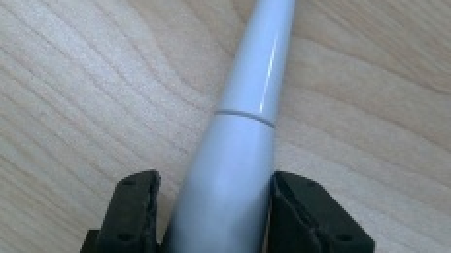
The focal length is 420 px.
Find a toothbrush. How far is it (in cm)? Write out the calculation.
Position in the image: (214, 240)
Edges: (188, 173), (267, 192)
Size in the image = sqrt((267 - 188)^2 + (192 - 173)^2) = 81 px
True size: about 1.8 cm
Distance from the camera = focal length * true size / size in the image = 420 * 1.8 / 81 = 9.3 cm
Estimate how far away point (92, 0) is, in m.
0.12
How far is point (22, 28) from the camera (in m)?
0.13
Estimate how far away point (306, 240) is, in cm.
7.4
